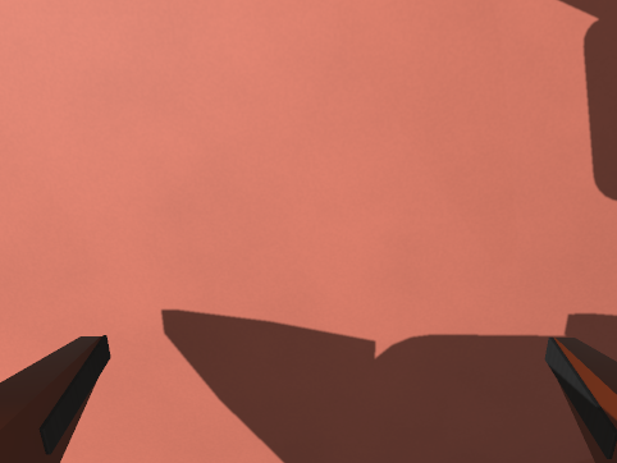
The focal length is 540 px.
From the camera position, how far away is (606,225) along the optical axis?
0.119 m

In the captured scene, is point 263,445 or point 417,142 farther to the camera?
point 263,445

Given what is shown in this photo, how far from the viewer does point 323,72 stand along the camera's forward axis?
11.0 centimetres

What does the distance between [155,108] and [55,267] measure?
4.8 centimetres

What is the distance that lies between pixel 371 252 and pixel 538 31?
0.187 ft

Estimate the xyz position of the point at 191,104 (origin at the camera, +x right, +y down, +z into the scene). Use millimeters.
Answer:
(-25, -27, 114)

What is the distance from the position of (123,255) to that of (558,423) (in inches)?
4.66

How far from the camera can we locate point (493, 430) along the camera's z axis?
0.141 metres

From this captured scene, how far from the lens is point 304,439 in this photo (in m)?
0.145

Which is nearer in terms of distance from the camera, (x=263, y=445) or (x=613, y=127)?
(x=613, y=127)

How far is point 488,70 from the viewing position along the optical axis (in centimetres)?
10.8

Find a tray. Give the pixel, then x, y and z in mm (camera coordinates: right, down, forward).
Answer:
(318, 220), at (2, -2, 122)

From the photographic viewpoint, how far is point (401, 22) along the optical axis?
10.5cm

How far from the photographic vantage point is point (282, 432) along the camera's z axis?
145mm

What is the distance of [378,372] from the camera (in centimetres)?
13.6

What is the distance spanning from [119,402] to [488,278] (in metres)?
0.100

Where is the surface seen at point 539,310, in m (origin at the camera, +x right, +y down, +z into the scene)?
(0.055, 0.019, 0.127)
